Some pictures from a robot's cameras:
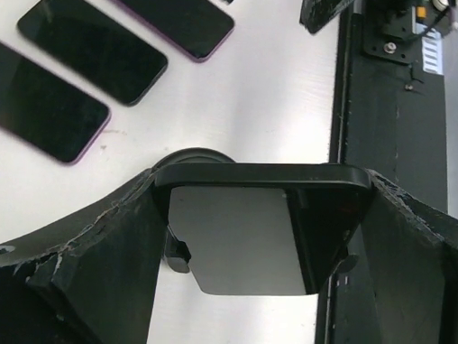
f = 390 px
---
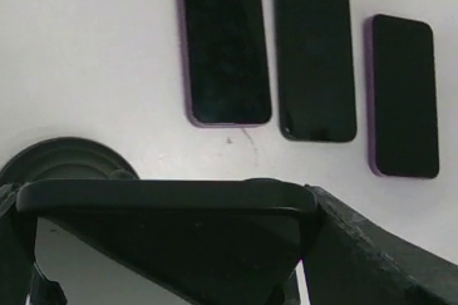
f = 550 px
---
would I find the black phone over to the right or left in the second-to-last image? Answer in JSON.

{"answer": "left"}

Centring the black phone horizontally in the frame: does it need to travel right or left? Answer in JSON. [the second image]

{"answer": "left"}

